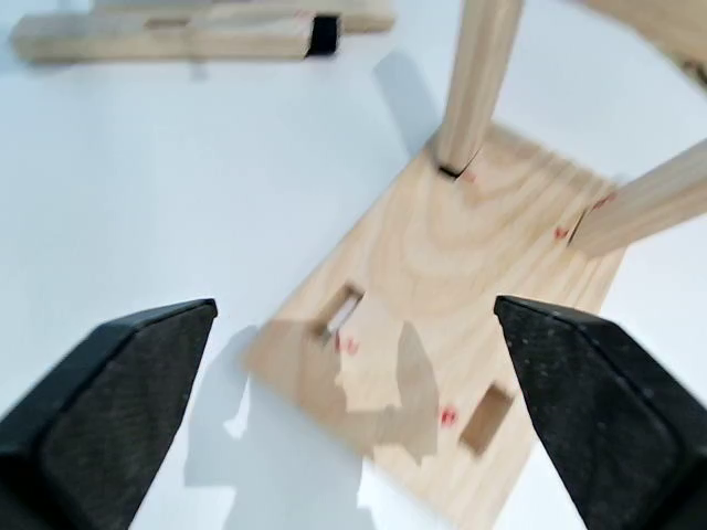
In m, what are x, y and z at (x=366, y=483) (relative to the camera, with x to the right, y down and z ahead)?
(0.006, 0.092, 0.157)

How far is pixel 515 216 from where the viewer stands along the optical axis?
0.679 feet

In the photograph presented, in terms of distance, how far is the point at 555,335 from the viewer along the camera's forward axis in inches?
2.88

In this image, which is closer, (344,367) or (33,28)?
(344,367)

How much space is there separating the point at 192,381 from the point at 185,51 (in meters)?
0.277

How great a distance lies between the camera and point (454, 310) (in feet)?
0.594

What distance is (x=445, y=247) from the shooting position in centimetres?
19.5

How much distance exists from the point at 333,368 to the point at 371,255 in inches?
2.61

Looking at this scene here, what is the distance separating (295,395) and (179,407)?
83 mm

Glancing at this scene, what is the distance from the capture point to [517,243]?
20.1 cm

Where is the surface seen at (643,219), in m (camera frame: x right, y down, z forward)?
(0.148, -0.033, 0.170)

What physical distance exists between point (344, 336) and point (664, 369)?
0.424 ft

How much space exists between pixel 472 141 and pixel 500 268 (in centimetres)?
7.8

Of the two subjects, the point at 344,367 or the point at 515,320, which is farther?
the point at 344,367

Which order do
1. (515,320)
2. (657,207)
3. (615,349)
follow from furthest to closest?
(657,207) → (515,320) → (615,349)

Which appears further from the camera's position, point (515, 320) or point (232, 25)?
point (232, 25)

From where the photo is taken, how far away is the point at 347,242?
193mm

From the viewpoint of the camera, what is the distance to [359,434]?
15.5 centimetres

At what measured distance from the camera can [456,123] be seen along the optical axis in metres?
0.192

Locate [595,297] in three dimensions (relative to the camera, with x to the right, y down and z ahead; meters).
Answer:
(0.144, 0.008, 0.199)

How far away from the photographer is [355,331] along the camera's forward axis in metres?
0.173

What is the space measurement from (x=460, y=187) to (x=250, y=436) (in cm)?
18.6

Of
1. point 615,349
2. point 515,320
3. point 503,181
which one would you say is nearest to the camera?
point 615,349
